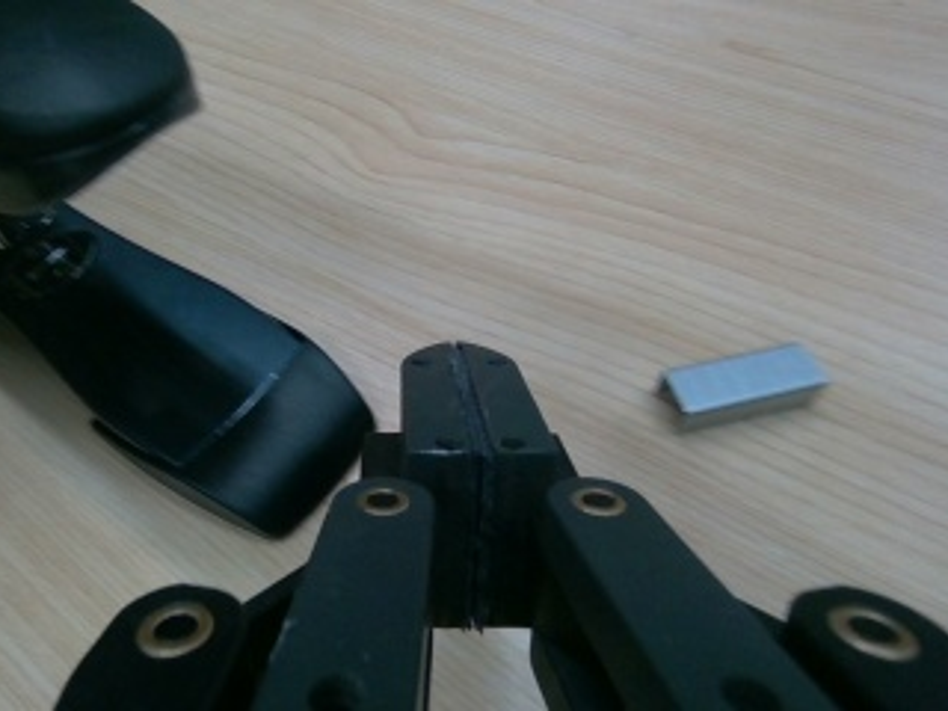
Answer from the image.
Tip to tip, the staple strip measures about 3.7 cm.
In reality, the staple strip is 1.4 cm wide.
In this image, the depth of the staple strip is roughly 15.0 cm.
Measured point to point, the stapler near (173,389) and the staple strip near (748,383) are 13.8 cm apart.
